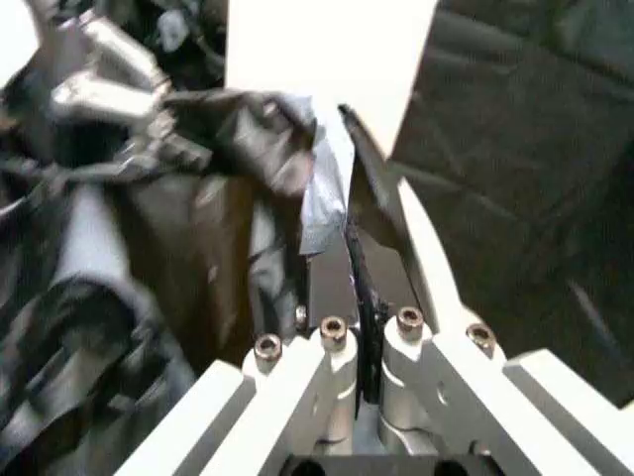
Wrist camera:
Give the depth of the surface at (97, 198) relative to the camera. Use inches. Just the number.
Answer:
7.0
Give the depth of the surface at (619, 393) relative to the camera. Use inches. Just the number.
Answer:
9.9
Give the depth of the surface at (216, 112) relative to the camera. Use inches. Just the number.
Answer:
8.1
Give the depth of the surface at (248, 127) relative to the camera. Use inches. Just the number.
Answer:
7.9
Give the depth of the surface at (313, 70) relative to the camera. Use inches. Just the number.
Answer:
20.1
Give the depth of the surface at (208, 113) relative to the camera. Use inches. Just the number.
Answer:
8.1
